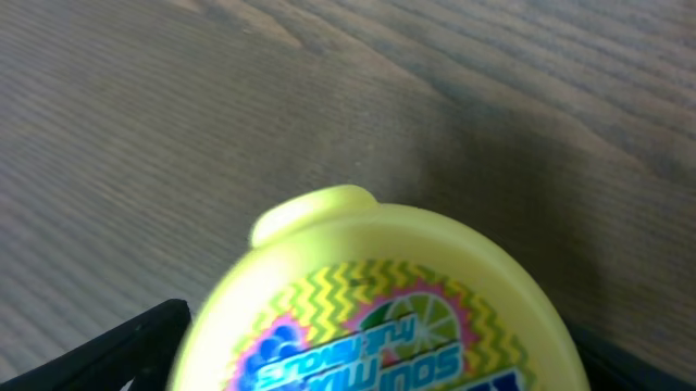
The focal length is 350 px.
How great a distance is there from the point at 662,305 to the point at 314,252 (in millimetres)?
138

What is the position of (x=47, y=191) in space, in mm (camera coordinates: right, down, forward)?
(-132, -2, 151)

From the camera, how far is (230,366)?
62 mm

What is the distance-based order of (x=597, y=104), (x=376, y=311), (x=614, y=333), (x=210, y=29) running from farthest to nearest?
1. (x=210, y=29)
2. (x=597, y=104)
3. (x=614, y=333)
4. (x=376, y=311)

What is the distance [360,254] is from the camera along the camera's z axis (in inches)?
2.56

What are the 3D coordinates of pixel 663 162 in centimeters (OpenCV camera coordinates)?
(13.0, -1.4, 14.5)

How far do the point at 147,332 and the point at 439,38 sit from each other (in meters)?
0.167

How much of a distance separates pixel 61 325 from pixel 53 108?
0.102 m

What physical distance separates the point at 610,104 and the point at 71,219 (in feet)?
0.782

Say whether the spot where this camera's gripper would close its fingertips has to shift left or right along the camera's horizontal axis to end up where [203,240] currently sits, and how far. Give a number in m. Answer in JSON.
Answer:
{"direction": "left", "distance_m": 0.058}

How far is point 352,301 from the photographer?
6.3 centimetres

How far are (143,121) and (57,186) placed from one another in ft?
0.148

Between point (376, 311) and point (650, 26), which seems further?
point (650, 26)

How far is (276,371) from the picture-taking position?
6.1 centimetres

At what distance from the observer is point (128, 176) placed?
6.00 inches

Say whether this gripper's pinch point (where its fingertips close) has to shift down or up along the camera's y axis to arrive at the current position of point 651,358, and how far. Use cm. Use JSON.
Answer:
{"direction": "down", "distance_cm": 2.3}

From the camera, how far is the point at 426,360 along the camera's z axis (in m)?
0.060

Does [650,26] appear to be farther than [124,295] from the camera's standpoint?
Yes

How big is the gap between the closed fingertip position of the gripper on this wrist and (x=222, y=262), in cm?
6.6

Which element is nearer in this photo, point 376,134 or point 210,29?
point 376,134

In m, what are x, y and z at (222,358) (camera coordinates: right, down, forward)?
(-0.023, 0.029, 0.062)

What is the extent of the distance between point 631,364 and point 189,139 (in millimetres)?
164

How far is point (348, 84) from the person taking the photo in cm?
16.4

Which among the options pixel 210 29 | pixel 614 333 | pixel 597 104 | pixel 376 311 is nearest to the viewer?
pixel 376 311

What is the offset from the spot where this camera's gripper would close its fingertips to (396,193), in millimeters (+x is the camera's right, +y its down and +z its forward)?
(20, -34, 50)

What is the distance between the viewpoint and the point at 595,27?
0.555 ft

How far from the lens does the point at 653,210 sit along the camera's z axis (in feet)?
0.455
